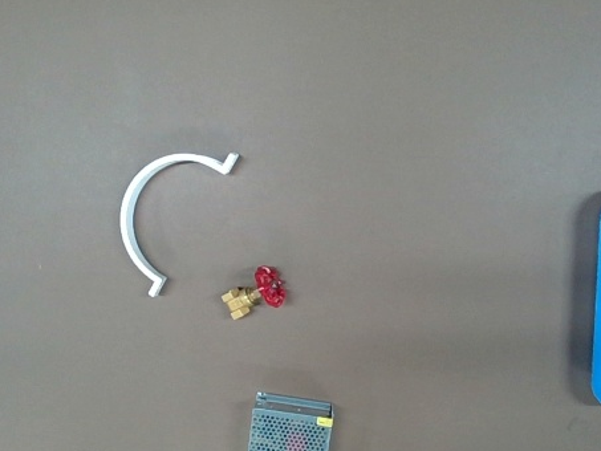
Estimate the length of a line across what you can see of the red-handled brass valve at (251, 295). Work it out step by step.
Real size ~ 7.2 cm
Endpoints: (229, 307), (281, 281)
Apparent size = sqrt((281 - 229)**2 + (307 - 281)**2) = 58 px
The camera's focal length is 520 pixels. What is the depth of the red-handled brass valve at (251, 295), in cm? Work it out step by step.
Distance from the camera = focal length * real size / apparent size = 520 * 7.2 / 58 = 64.6 cm
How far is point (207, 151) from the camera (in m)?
0.620
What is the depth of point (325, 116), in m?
0.607
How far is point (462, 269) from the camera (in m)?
0.628
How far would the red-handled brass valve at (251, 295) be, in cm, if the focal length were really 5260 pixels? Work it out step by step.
Distance from the camera = focal length * real size / apparent size = 5260 * 7.2 / 58 = 653.0 cm
